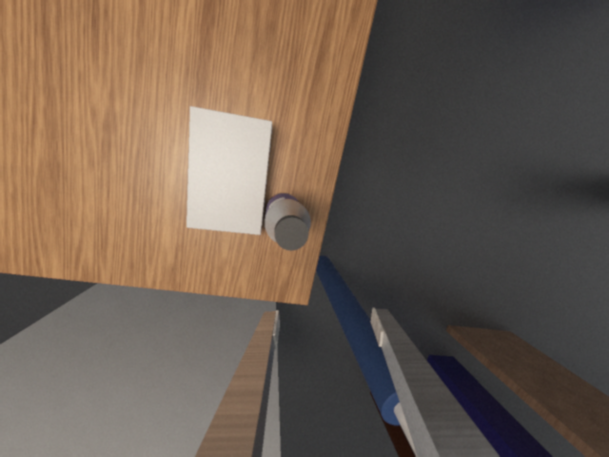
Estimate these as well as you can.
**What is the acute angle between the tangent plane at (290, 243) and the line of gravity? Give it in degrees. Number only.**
90

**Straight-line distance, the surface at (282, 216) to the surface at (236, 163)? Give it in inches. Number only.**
4.9

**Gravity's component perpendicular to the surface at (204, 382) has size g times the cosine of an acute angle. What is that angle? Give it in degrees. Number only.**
90

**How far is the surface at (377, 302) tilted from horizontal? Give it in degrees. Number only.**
0

